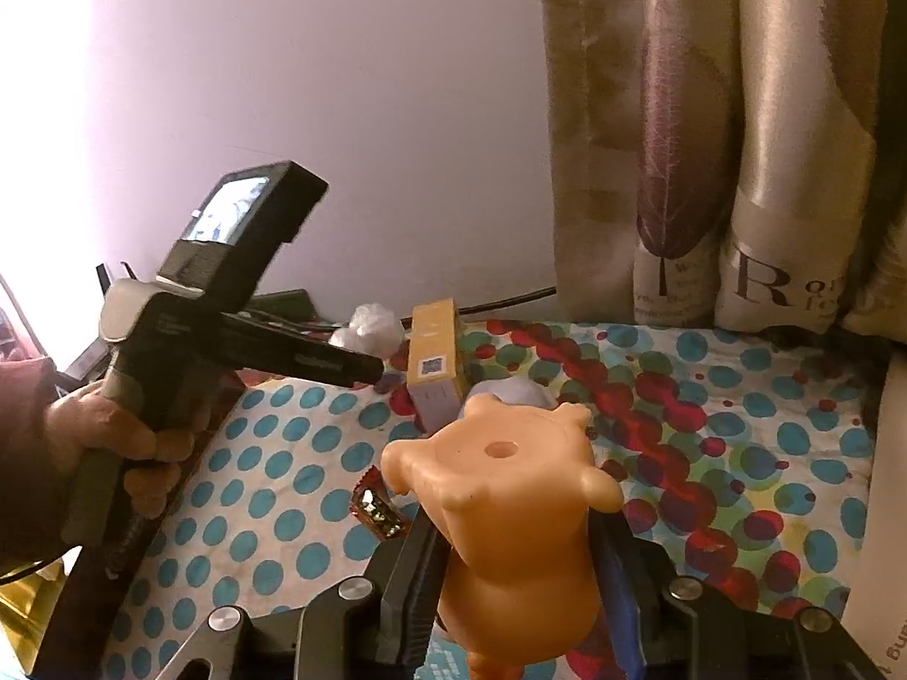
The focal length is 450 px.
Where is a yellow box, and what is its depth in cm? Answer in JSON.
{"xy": [438, 385], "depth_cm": 25.3}
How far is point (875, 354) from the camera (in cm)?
26.9
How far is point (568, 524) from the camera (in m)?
0.09
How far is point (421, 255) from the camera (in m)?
0.36
